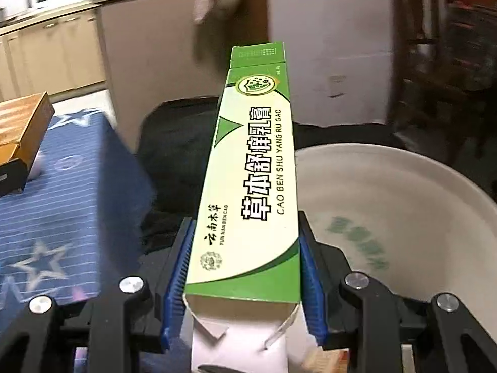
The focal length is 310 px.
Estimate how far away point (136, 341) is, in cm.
6.2
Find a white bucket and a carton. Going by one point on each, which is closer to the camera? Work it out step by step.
White bucket: pixel (408, 221), depth ≈ 29.9 cm
Carton: pixel (243, 280), depth ≈ 8.7 cm
Depths: 8.7 < 29.9
Closer: carton
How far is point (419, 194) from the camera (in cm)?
27.9
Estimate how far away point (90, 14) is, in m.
2.160
